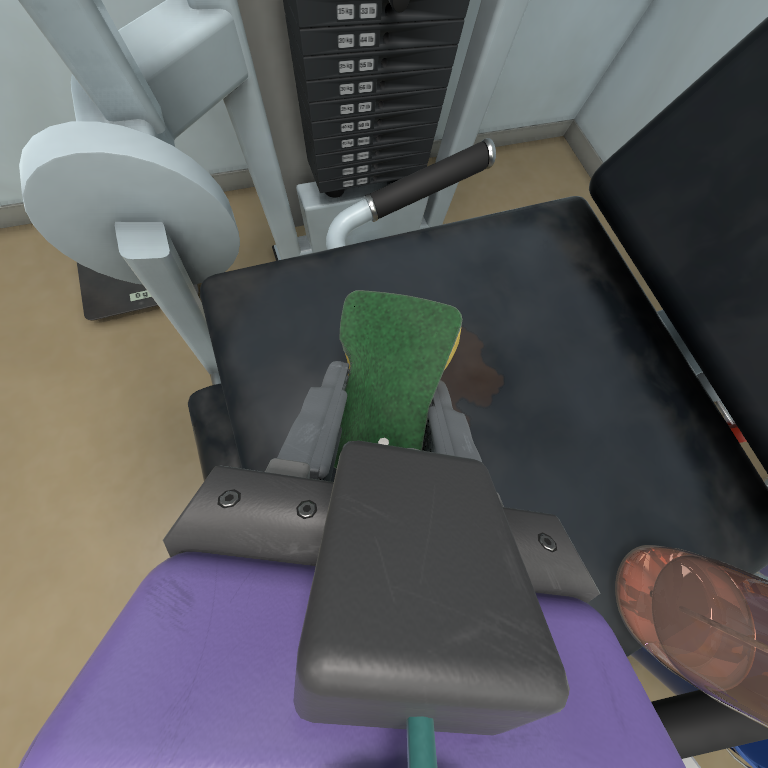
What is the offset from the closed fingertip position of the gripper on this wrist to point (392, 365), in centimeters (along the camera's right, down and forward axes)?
(0.4, -1.3, -2.2)

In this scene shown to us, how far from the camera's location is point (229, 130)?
2.575 feet

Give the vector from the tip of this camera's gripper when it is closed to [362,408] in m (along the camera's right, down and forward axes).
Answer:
(-0.011, 0.009, -0.019)

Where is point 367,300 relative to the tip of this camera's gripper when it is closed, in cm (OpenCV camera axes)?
(-0.9, -4.9, -1.2)

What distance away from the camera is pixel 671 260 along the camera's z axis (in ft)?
0.80

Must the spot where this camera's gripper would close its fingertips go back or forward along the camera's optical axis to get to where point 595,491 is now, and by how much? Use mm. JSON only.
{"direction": "forward", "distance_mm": 76}

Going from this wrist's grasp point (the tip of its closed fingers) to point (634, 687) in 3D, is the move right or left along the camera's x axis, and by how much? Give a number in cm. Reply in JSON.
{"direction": "right", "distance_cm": 4.4}

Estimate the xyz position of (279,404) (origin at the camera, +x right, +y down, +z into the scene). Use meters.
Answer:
(-0.086, 0.017, 0.223)

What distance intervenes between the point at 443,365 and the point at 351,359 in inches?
1.89

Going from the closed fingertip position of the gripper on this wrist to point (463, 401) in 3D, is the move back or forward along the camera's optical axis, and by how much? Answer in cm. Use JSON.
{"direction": "forward", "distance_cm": 8.3}

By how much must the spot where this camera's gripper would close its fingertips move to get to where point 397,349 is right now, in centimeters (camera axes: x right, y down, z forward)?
(0.6, -2.1, -2.1)

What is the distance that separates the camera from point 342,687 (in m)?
0.03

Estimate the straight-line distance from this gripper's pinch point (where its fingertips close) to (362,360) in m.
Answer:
0.03

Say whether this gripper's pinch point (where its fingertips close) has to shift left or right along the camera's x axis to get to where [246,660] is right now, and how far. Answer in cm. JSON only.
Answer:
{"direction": "left", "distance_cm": 2.1}

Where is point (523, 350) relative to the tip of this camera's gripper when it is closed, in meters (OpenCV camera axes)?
(0.135, -0.036, 0.103)

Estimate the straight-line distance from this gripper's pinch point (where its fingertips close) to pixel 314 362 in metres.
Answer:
0.10

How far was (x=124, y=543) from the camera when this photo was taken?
25.49 inches

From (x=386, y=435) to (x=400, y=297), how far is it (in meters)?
0.07

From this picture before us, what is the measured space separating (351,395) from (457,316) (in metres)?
0.07

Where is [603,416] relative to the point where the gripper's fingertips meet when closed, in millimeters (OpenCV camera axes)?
(206, 27, 95)
